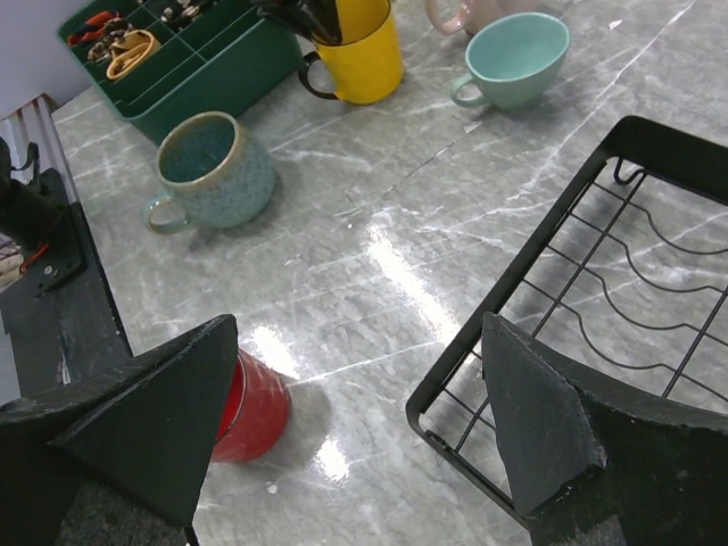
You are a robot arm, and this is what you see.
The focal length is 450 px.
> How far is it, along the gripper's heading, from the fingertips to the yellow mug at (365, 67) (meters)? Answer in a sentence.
The approach depth from the fingertips to the yellow mug at (365, 67) is about 0.379m.
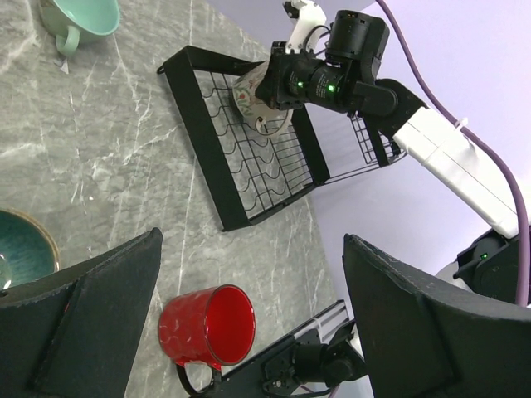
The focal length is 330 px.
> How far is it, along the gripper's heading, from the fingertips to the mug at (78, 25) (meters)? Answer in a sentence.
The approach depth from the fingertips to the mug at (78, 25) is about 0.281m.
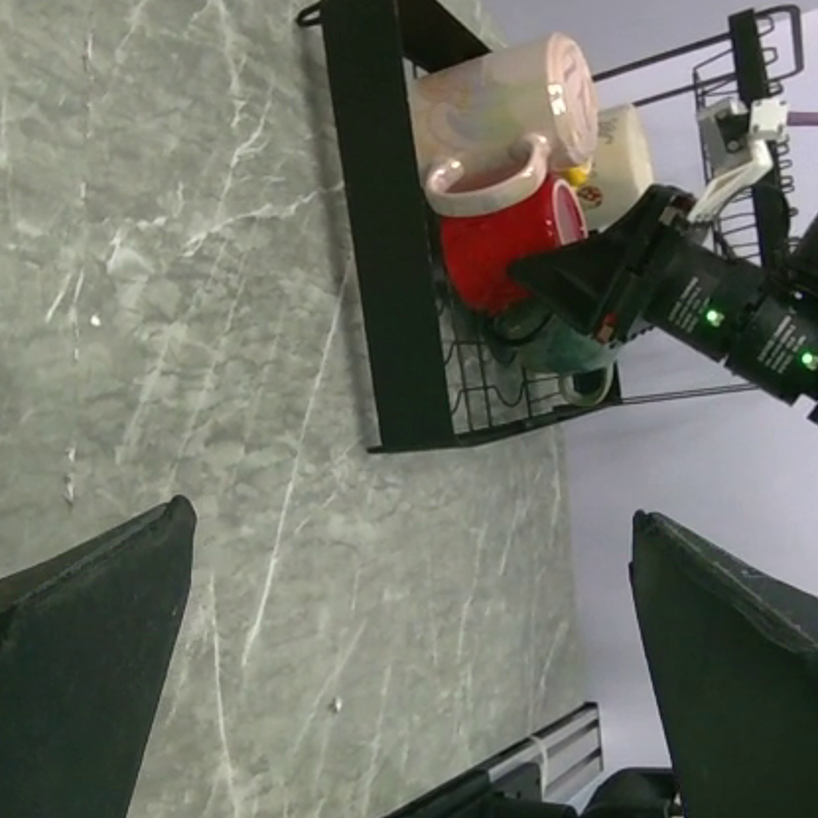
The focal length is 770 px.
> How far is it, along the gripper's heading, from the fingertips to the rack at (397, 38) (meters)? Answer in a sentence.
The approach depth from the fingertips to the rack at (397, 38) is about 0.364m.
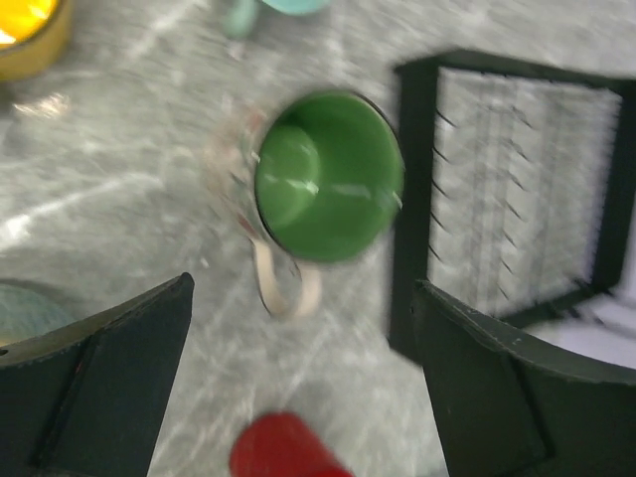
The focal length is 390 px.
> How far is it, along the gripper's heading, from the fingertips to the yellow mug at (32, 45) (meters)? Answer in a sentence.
The approach depth from the fingertips to the yellow mug at (32, 45) is about 0.094m.
